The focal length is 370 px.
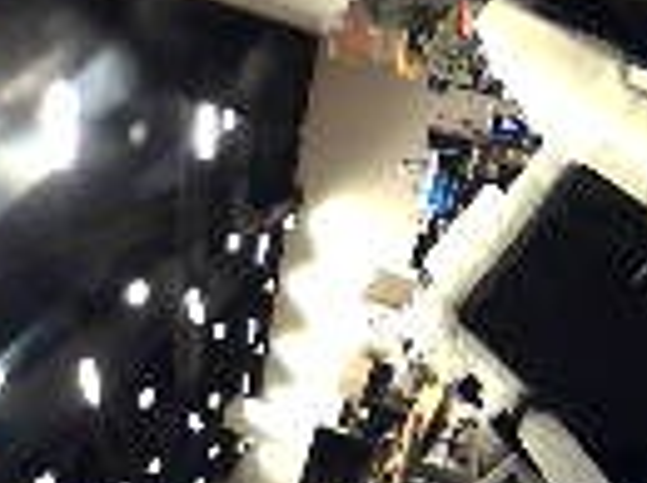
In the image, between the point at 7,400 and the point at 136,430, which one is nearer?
the point at 7,400

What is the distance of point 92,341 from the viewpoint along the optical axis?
3.676m

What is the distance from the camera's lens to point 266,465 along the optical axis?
6913 mm

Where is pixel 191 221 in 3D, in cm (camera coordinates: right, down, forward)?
(-162.2, -22.1, 453.2)

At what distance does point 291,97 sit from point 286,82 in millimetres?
273

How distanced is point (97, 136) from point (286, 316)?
14.829ft

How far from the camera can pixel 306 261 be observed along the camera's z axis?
20.902 feet

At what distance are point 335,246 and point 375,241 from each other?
26.82 inches

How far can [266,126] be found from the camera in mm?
5184

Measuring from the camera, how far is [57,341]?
128.53 inches

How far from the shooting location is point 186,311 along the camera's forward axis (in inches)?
193.75

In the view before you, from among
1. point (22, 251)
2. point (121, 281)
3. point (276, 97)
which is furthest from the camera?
point (276, 97)

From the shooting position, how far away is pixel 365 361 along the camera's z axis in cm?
589.9

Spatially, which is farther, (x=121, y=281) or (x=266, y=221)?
(x=266, y=221)

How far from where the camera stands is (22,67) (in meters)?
2.175

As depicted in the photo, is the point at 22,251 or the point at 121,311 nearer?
the point at 22,251

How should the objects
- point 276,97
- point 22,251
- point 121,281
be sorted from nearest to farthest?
point 22,251, point 121,281, point 276,97

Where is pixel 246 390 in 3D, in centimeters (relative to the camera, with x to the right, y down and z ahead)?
(-148.5, 293.4, 717.0)

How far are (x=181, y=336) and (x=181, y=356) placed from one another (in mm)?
332

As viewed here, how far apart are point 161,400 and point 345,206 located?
156.93 inches

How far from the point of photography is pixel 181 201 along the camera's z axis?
167.98 inches

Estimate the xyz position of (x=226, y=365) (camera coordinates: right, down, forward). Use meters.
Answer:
(-1.640, 2.149, 6.305)

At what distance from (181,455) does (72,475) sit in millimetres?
2246
